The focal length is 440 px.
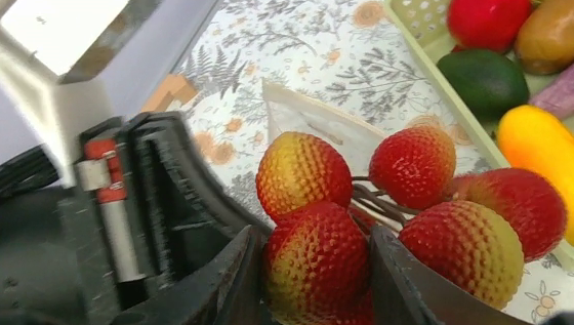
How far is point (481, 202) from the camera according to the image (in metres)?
0.163

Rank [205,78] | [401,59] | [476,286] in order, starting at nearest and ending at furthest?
1. [476,286]
2. [401,59]
3. [205,78]

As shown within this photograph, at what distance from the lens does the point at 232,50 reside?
617 mm

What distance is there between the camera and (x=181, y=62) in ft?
2.181

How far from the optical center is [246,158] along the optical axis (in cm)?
52.3

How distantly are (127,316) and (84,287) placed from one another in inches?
3.08

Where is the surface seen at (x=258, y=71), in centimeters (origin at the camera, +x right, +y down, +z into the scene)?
(-3.5, -11.6, 57.6)

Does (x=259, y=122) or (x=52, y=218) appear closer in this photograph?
(x=52, y=218)

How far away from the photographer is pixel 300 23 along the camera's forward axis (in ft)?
1.896

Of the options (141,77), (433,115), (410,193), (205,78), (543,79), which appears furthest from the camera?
(141,77)

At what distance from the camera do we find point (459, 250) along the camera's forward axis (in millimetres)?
121

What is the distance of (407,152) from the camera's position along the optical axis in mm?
184

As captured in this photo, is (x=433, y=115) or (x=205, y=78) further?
(x=205, y=78)

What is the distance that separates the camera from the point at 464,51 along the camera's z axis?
1.274ft

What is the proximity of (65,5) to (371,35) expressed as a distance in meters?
0.428

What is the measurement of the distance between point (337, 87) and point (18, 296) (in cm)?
40.3

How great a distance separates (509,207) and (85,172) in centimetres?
14.4

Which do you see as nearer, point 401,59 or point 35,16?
point 35,16

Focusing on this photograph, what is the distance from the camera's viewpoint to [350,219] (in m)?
0.138

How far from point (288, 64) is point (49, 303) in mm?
444

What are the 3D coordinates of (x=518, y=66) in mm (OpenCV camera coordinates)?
(197, -82, 366)

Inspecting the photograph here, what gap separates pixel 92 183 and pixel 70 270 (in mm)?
36

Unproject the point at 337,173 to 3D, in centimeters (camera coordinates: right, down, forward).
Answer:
(1.8, 0.4, 15.6)
